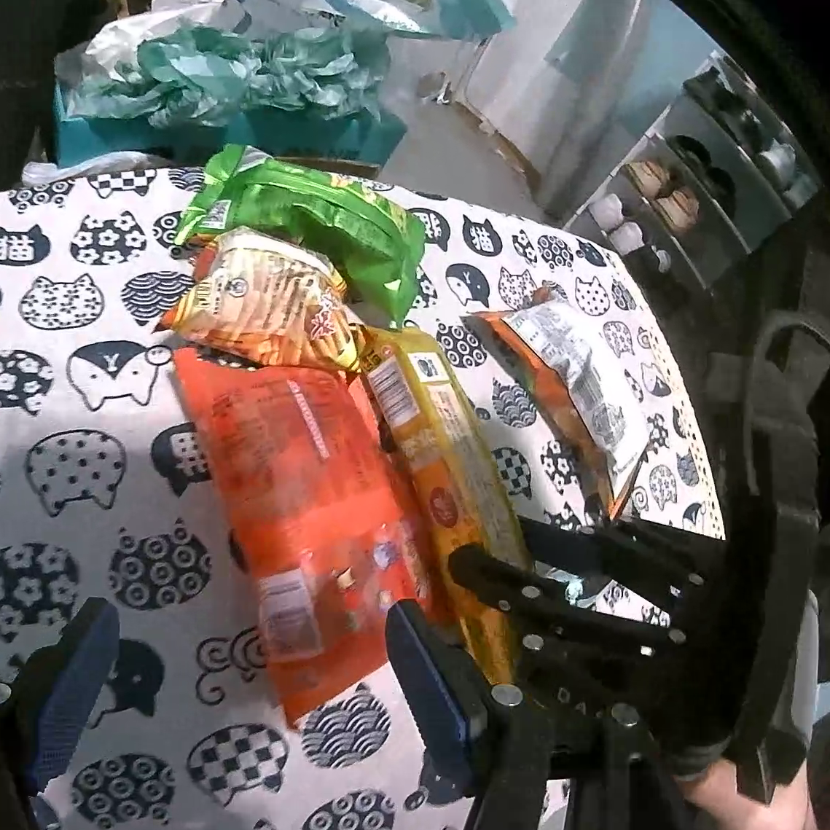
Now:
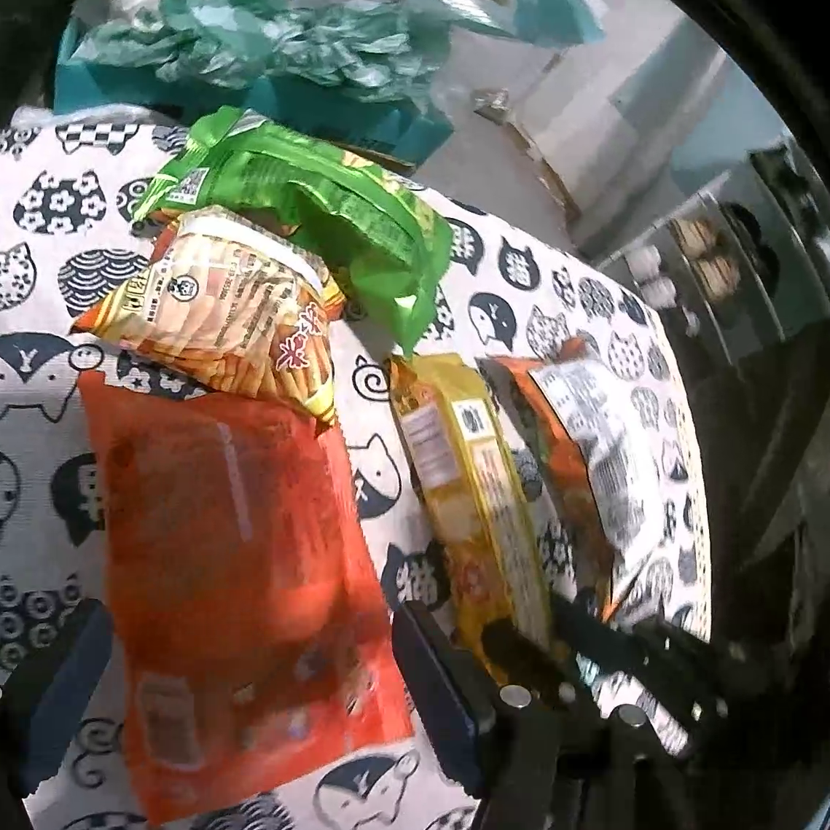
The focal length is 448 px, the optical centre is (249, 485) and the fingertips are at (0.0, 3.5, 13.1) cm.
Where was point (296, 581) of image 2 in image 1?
[362, 489]
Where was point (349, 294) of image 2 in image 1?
[349, 284]
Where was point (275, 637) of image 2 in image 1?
[357, 533]
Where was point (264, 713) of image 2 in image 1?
[361, 596]
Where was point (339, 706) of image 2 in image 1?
[411, 589]
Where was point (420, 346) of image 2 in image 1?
[411, 315]
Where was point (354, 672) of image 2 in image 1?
[414, 560]
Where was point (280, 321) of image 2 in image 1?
[309, 303]
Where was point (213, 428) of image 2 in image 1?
[283, 383]
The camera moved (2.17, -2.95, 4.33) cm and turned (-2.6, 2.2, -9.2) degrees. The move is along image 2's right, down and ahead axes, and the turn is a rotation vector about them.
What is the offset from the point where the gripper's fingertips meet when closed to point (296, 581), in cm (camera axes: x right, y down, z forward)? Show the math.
Match in image 1: (362, 489)
Lens distortion: small
Without the rotation = (362, 489) rotated by (2.6, -2.2, 9.2) degrees = (343, 485)
Disparity in y = 485 - 581 = -96 px
Pixels from centre = 485 - 485 = 0 px
Depth = (focal length · move down - pixels from centre · move ahead) / disparity = (448 · (-2.95) - 0 · 4.33) / (-96) = (-1321.6 - 0) / (-96) = -1321.6 / (-96) = 13.8 cm
Right of the camera = (x - centre x) · depth / focal length = (296 - 249) · 13.8 / 448 = 1.4 cm
Down from the camera = (y - centre y) · depth / focal length = (581 - 485) · 13.8 / 448 = 3.0 cm
From the fingertips = (right, down, depth) - fingertips = (1.4, 3.0, 13.8) - (0.0, 3.5, 13.1) = (1.4, -0.5, 0.7) cm
Between the fingers? maybe
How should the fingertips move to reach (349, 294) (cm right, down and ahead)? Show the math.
Match in image 1: (349, 284)
Lens distortion: too large to triangulate
Depth ≈ 17.4 cm
Right of the camera ≈ 4.3 cm
Down from the camera ≈ -8.1 cm
From the fingertips = (right, down, depth) - fingertips = (4.3, -8.1, 17.4) - (0.0, 3.5, 13.1) = (4.3, -11.6, 4.3) cm
Between the fingers? no
